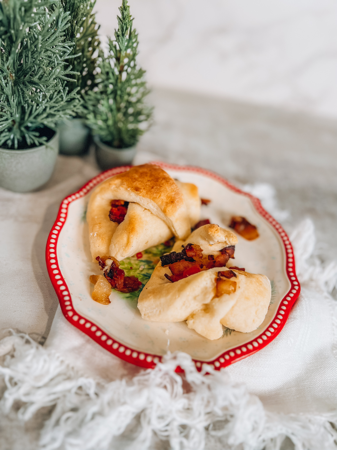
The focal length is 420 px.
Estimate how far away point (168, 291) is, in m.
0.340
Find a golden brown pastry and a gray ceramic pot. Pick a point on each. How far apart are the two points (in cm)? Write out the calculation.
Golden brown pastry: pixel (142, 212), depth ≈ 38.8 cm
Gray ceramic pot: pixel (112, 155), depth ≈ 47.2 cm
Difference in the image plane ≈ 7.8 cm
Depth difference = 47.2 − 38.8 = 8.4 cm
Total distance = √(difference in the image plane² + depth difference²) = √(7.8² + 8.4²) = 11.5 cm
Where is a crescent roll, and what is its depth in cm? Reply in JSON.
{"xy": [206, 292], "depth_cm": 33.4}
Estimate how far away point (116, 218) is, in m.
0.396
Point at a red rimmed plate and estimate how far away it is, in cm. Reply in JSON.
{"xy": [125, 310], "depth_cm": 34.9}
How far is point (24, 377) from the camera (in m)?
0.299
